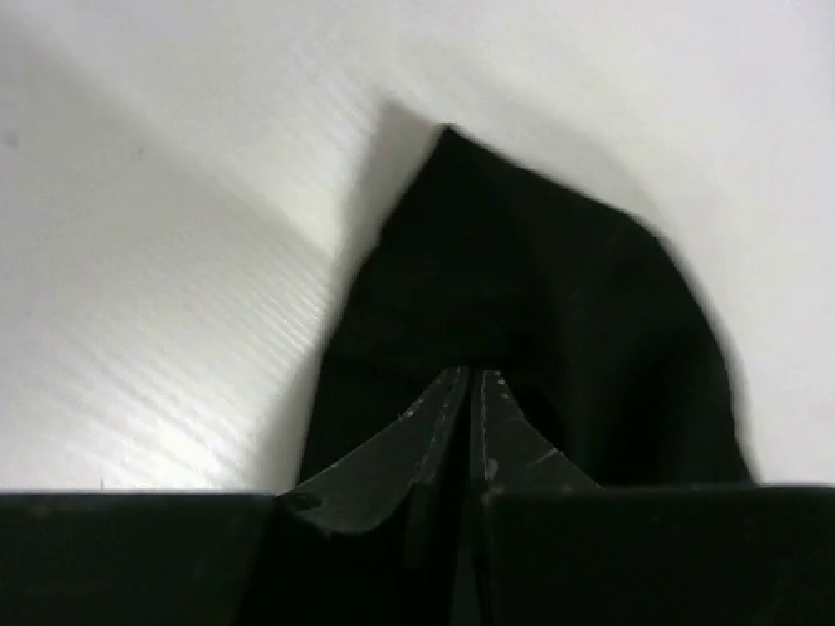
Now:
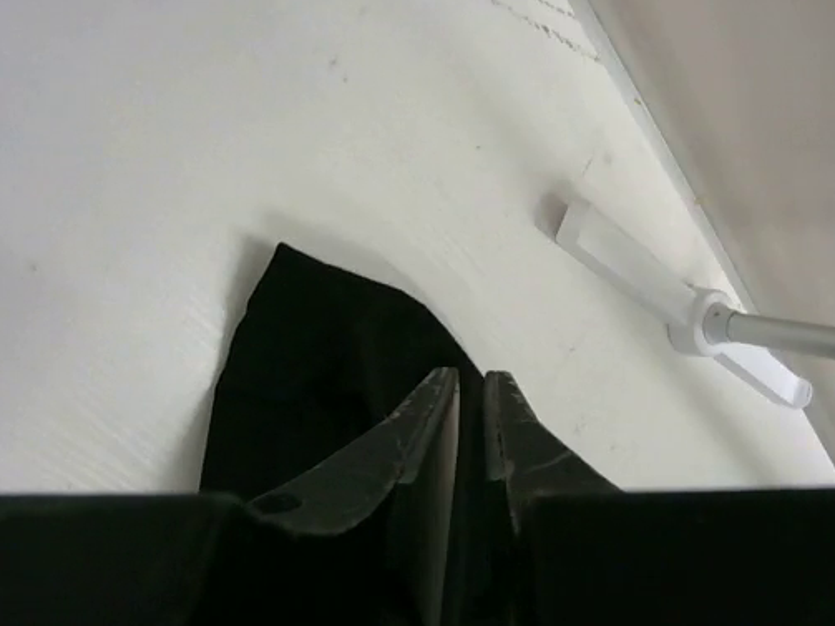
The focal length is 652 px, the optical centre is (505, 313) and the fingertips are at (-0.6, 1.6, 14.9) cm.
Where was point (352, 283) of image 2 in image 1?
[543, 201]
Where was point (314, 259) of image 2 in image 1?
[494, 156]
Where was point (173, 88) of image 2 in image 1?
out of view
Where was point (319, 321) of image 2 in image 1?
[486, 258]
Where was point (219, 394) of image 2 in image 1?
[329, 365]
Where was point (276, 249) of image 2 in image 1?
[438, 137]
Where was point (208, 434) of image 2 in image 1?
[310, 418]
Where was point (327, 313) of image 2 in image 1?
[500, 246]
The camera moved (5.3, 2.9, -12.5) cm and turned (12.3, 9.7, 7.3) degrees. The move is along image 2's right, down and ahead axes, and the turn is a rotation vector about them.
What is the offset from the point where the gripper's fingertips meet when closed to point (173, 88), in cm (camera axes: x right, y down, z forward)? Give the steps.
In image 1: out of view, so can't triangulate
Estimated depth ≈ 30.3 cm
Right of the camera ≈ -15.6 cm
Down from the camera ≈ -10.6 cm
Offset = (right, down, depth) − fingertips = (-15.6, -10.6, 30.3) − (-0.6, 1.6, 14.9) = (-15.0, -12.2, 15.4) cm
Is that point where the fingertips would close? no
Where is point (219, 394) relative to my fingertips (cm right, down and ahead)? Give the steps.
In image 1: (329, 365)
Lens distortion: small
Without the rotation = (329, 365) rotated by (-12.3, -9.7, -7.3) degrees = (211, 551)
Shift in y = 551 − 394 = 157 px
Pixels from centre = 551 − 313 = 238 px
Depth = (focal length × move down − pixels from centre × move ahead) / shift = (652 × 2.9 − 238 × (-12.5)) / 157 = (1890.8 − (-2975)) / 157 = 4865.8 / 157 = 31.0 cm
Right of the camera = (x − centre x) × depth / focal length = (219 − 505) × 31.0 / 652 = -13.6 cm
Down from the camera = (y − centre y) × depth / focal length = (394 − 313) × 31.0 / 652 = 3.9 cm
Offset = (right, down, depth) − fingertips = (-13.6, 3.9, 31.0) − (-0.6, 1.6, 14.9) = (-13.0, 2.3, 16.1) cm
Is that point where the fingertips would close? no
